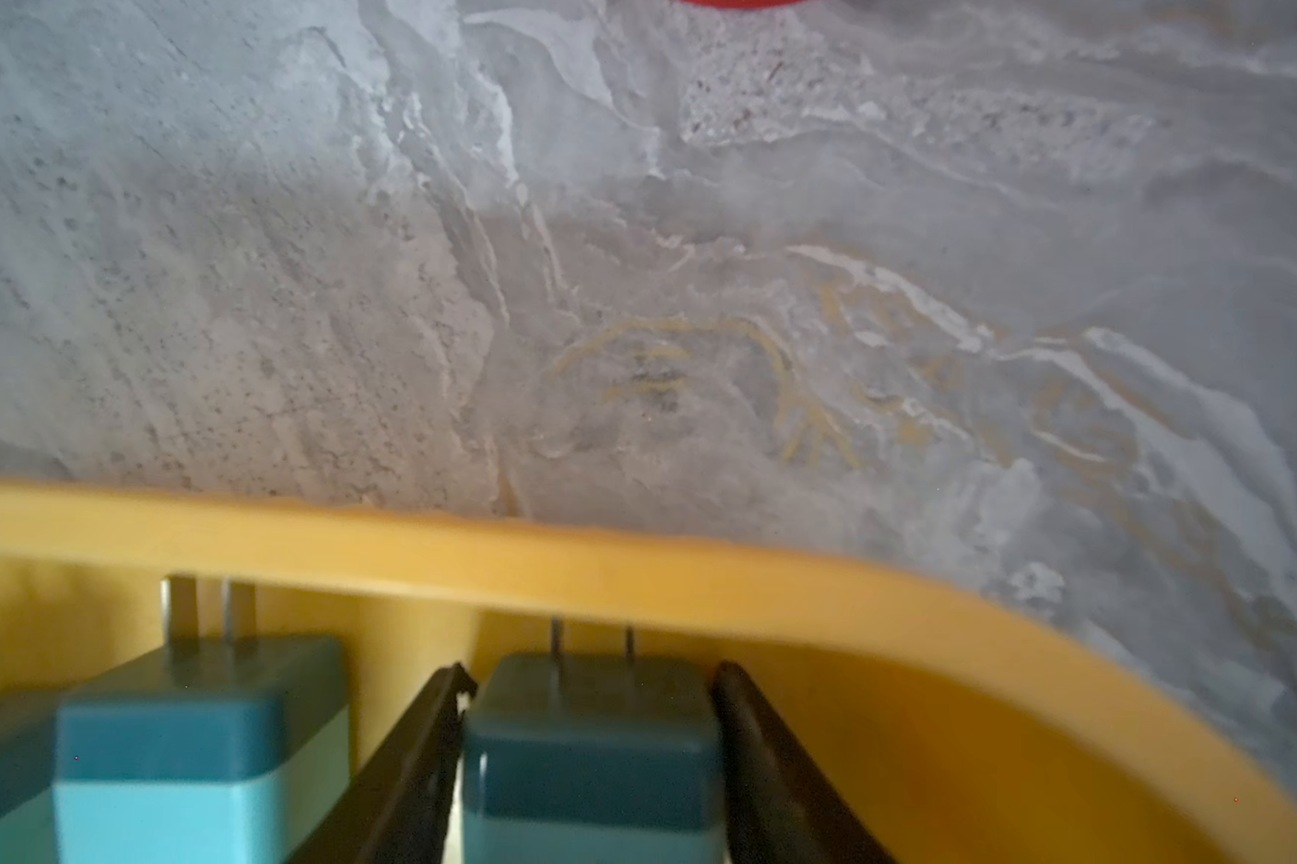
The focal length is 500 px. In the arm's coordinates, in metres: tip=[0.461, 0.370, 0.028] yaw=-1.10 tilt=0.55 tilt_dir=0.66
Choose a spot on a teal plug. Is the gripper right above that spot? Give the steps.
Teal plug: pixel (594, 744)
Going straight down, the gripper lands at: (599, 699)
Error right in the image: about 0.002 m
Error up in the image: about 0.004 m
Image right, in the arm's axes = (cos(yaw), sin(yaw)) = (cos(-1.10), sin(-1.10)) = (0.454, -0.891)
Image up, in the arm's axes = (-sin(yaw), cos(yaw)) = (0.891, 0.454)
Move = error right * image right + error up * image up = 0.002 * (0.454, -0.891) + 0.004 * (0.891, 0.454) = (0.004, 0.000) m
New position = tip + move = (0.461, 0.370) + (0.004, 0.000) = (0.465, 0.370) m
Length of the move = sqrt(0.004^2 + 0.000^2) = 0.004 m
Lined up (within 0.02 m)? 0.004 < 0.02, so yes
